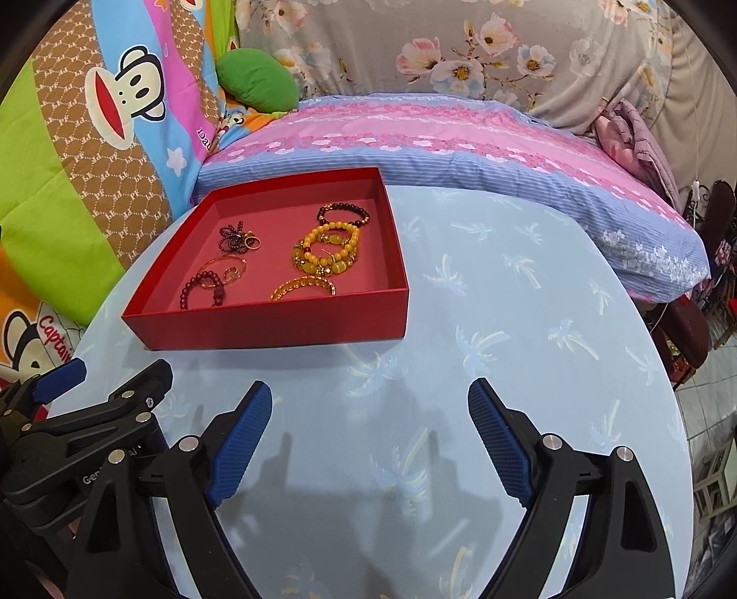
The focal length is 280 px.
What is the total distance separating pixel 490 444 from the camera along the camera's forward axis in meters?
0.089

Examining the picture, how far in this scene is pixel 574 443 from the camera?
0.476ft

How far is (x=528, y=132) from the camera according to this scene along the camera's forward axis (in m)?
0.670

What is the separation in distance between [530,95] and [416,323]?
1.219m

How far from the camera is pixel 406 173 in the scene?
424 millimetres

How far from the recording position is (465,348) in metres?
0.206

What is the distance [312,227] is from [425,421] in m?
0.253

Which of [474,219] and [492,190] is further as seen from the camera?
[492,190]

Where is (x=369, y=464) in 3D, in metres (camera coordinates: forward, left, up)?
(0.154, 0.000, -0.092)

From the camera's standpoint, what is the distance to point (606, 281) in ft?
0.824

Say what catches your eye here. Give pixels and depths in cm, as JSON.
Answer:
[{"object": "round table", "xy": [506, 299], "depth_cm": 23.7}, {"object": "red tray", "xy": [277, 324], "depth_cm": 19.1}, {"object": "green cushion", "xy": [255, 81], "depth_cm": 63.2}]

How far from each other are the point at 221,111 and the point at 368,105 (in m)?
0.479

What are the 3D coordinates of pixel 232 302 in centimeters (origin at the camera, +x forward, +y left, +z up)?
(25.0, 13.1, 0.8)

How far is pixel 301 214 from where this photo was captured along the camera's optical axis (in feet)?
1.154

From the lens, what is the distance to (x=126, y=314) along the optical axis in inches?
7.14

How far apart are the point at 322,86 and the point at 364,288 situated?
3.732 ft

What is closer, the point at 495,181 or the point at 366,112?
the point at 495,181

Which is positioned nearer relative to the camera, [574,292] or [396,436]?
[396,436]
